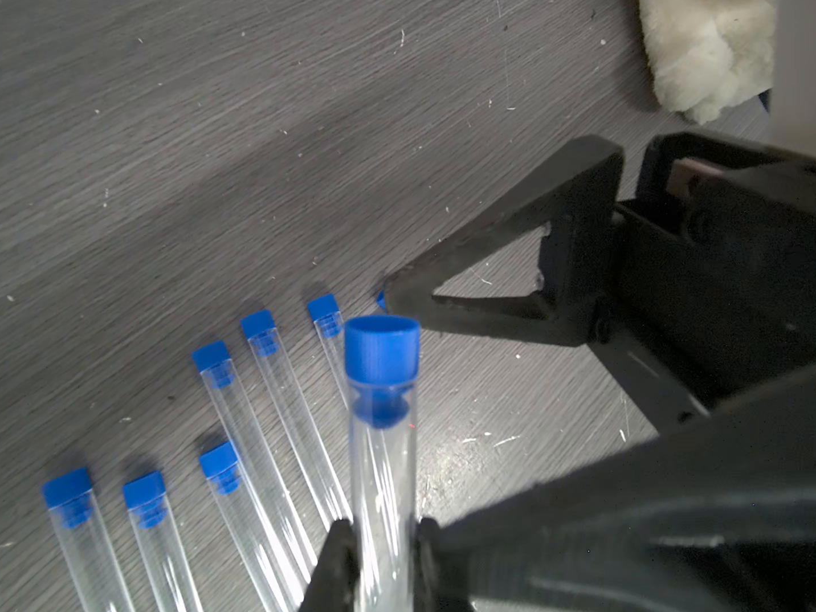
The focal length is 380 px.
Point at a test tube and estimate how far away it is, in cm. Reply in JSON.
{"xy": [68, 493], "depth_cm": 16.7}
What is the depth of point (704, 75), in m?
0.309
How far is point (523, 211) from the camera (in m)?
0.108
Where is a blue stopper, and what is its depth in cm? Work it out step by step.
Location: (145, 493)
Edges: (139, 477), (155, 525)
Apparent size = sqrt((155 - 139)^2 + (525 - 477)^2) = 51 px
Actual size ≈ 2.3 cm
Distance from the camera = focal length * actual size / apparent size = 380 * 2.3 / 51 = 17.1 cm
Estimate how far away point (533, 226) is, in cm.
11.1
